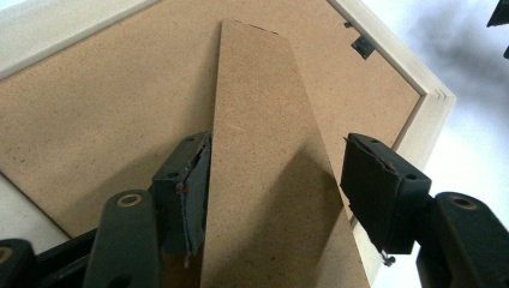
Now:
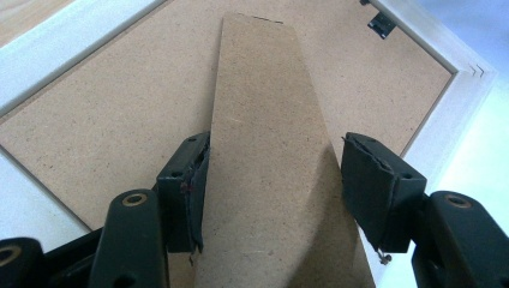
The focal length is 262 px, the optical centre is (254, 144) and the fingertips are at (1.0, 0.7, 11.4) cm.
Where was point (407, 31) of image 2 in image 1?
[384, 55]
